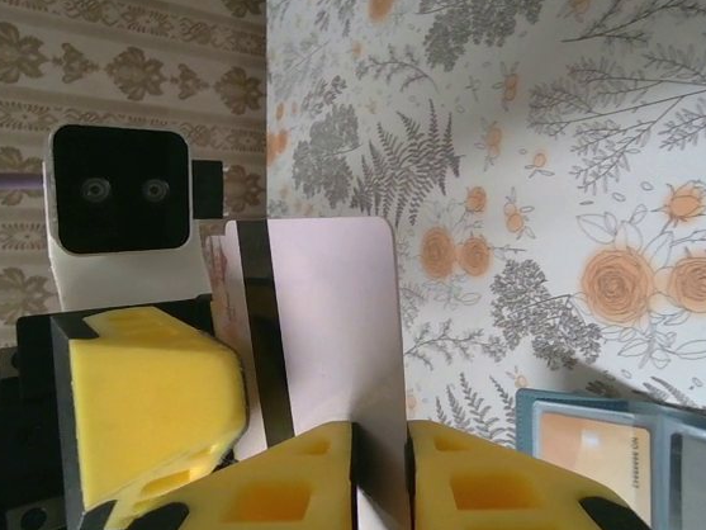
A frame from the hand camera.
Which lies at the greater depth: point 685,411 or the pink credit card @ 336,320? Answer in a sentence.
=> In this photo, of point 685,411 and the pink credit card @ 336,320, the more distant one is point 685,411.
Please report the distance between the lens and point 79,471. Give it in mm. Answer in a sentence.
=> The estimated depth of point 79,471 from the camera is 102 millimetres.
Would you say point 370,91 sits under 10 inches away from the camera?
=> No
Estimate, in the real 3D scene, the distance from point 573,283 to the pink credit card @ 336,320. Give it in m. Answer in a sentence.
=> The distance separating point 573,283 and the pink credit card @ 336,320 is roughly 0.232 metres.
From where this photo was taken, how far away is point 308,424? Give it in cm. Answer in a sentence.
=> The range from the camera to point 308,424 is 10.3 centimetres.
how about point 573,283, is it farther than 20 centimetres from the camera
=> Yes
